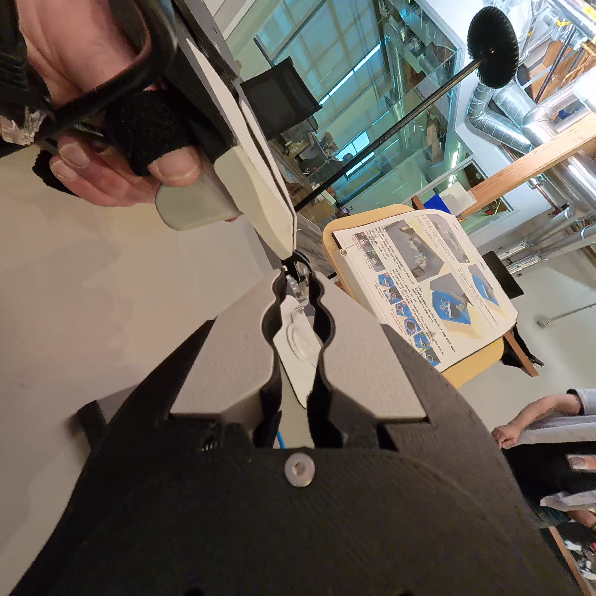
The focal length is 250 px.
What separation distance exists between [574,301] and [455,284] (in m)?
4.574

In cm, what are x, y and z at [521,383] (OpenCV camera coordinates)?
(322.2, 123.8, 360.8)

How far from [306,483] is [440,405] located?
41mm

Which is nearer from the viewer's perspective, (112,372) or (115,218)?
(112,372)

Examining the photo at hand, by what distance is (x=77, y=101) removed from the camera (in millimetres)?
91

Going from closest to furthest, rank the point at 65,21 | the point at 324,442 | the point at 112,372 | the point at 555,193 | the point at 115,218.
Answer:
the point at 65,21, the point at 112,372, the point at 115,218, the point at 324,442, the point at 555,193

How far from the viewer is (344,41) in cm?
491.7

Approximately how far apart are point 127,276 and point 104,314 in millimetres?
57

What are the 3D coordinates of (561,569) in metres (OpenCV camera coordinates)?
(0.043, 0.045, 0.041)

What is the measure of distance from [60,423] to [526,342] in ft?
16.141

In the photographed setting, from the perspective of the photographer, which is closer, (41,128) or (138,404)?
(138,404)

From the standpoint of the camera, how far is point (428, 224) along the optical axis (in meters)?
0.509

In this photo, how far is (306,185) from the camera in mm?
4268

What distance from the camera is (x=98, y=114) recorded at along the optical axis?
0.109m

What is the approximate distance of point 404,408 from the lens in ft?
0.215

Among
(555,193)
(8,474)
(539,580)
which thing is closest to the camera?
(539,580)

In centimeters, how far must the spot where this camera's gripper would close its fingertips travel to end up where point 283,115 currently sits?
128.2

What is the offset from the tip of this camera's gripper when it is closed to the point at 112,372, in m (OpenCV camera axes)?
(-0.164, 0.080, 0.068)

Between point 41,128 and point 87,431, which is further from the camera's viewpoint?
point 87,431

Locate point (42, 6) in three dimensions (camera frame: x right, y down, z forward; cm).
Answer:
(-8.9, -10.2, 8.8)

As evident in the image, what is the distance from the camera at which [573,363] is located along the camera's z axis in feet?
11.139

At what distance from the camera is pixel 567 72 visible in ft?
8.405

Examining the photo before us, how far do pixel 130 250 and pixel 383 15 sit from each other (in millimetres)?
6362

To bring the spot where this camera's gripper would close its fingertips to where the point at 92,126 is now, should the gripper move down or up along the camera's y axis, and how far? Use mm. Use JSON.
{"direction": "up", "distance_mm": 65}

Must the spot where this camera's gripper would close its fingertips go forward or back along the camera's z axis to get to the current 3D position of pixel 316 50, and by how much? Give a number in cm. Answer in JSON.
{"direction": "forward", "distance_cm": 474.3}

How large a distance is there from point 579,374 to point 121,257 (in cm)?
515.1

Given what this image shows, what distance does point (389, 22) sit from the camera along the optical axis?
13.762 feet
